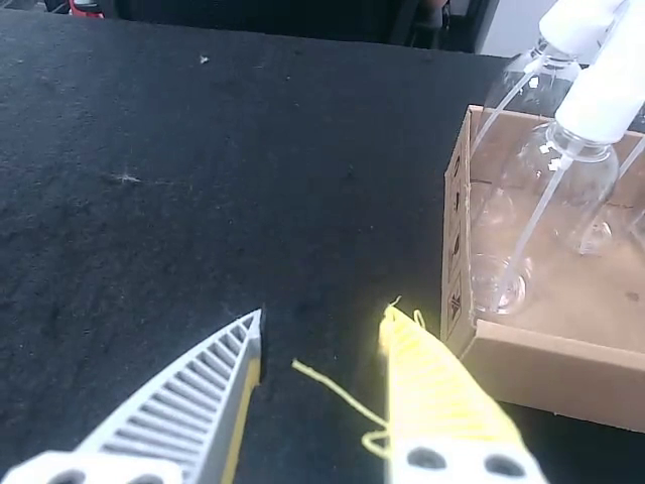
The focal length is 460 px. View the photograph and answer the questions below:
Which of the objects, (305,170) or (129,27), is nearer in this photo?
(305,170)

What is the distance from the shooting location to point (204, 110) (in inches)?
13.07

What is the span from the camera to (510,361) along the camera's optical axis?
0.169 m

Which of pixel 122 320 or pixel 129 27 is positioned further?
pixel 129 27

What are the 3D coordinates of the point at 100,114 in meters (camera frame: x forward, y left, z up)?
(0.324, 0.149, 0.086)

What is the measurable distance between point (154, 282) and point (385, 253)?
0.124 meters

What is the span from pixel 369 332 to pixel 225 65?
257 mm

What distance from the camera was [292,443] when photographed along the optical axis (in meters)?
0.189

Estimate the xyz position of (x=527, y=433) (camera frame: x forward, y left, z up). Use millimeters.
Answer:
(193, -91, -82)

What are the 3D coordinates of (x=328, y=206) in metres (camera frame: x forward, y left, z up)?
(0.275, -0.010, 0.018)

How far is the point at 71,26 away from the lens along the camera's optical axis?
40.2cm

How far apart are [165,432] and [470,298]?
0.410 ft

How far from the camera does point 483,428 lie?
3.35 inches

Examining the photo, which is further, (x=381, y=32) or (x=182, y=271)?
(x=381, y=32)

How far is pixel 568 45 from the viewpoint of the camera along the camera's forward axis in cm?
18.7

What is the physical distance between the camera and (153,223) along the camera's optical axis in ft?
0.859

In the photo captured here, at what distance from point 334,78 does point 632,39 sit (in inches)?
9.86

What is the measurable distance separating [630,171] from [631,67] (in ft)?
0.483

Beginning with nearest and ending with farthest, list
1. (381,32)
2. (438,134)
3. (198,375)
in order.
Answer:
1. (198,375)
2. (438,134)
3. (381,32)

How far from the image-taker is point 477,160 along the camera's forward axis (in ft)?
0.878

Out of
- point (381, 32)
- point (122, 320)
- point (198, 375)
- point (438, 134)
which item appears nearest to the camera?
point (198, 375)

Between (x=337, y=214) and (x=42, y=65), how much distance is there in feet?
0.897

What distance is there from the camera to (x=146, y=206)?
270mm
